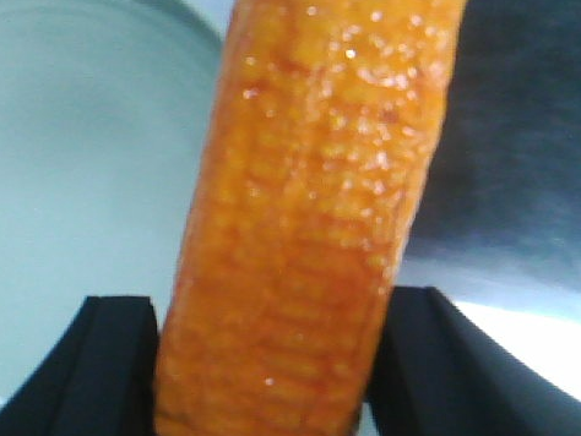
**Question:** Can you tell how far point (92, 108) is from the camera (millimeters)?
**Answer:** roughly 218 mm

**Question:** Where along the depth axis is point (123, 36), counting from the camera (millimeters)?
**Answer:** roughly 211 mm

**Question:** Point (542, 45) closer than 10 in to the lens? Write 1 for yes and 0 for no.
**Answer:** 1

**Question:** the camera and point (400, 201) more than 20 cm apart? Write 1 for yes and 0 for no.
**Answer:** 0

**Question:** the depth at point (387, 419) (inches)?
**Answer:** roughly 3.9 in

